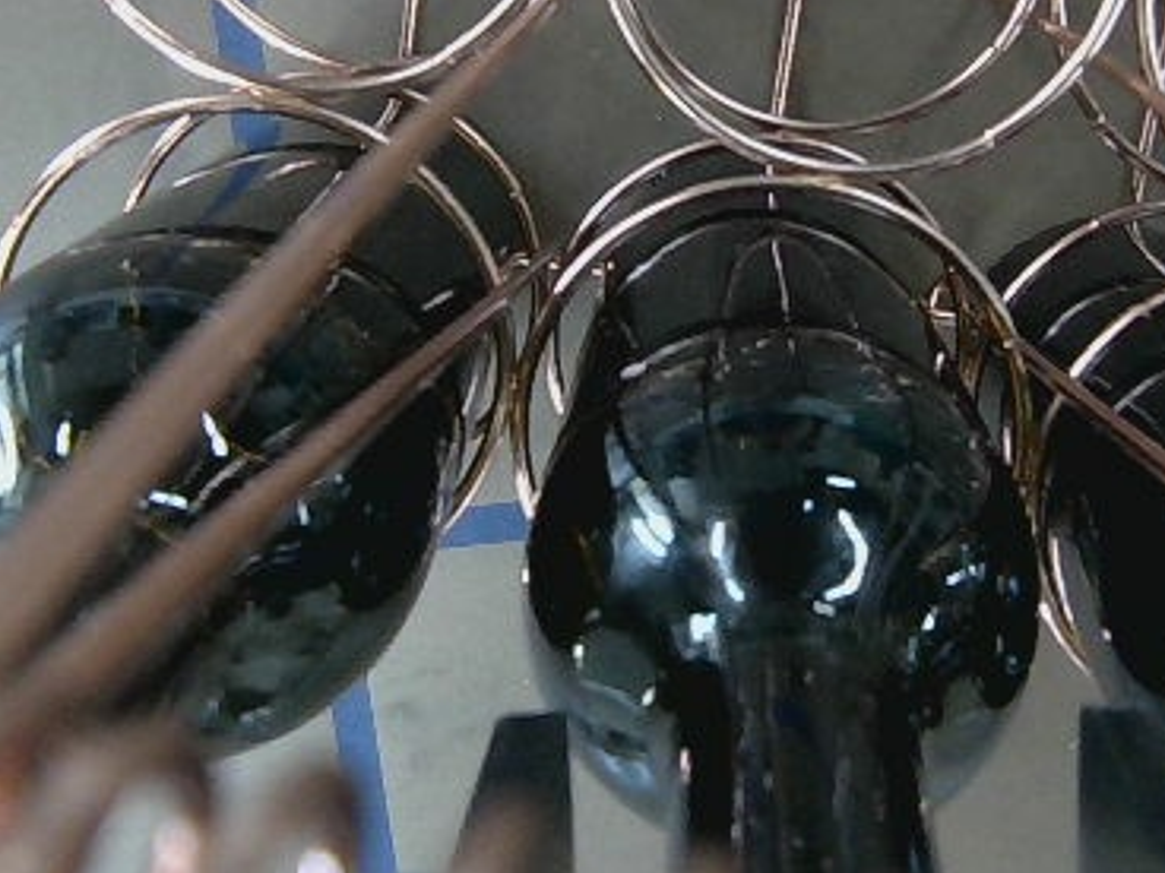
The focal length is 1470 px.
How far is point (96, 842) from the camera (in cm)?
14.9
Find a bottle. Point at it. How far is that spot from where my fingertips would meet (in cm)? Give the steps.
Where the fingertips would meet: at (820, 776), depth ≈ 16.0 cm
Bottle: at (786, 548), depth ≈ 17.4 cm
Ahead = object depth − fingertip depth = 17.4 − 16.0 = 1.4 cm
Right of the fingertips ≈ -0.3 cm
Down from the fingertips ≈ -2.2 cm
Distance = √(ahead² + right² + down²) = √(1.4² + (-0.3)² + (-2.2)²) = 2.6 cm
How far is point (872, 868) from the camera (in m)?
0.13
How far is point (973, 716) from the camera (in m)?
0.18
